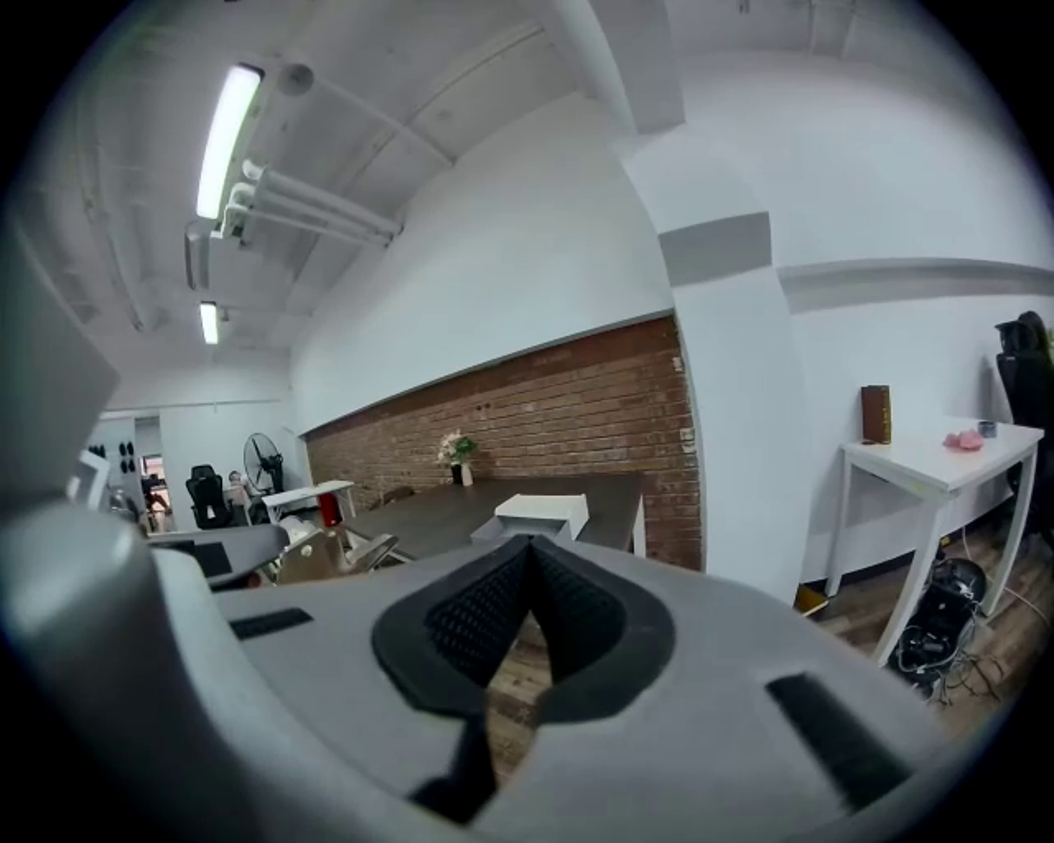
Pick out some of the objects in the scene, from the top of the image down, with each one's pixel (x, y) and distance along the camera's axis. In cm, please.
1. red bin: [330, 507], 286.1 cm
2. white box: [552, 516], 62.4 cm

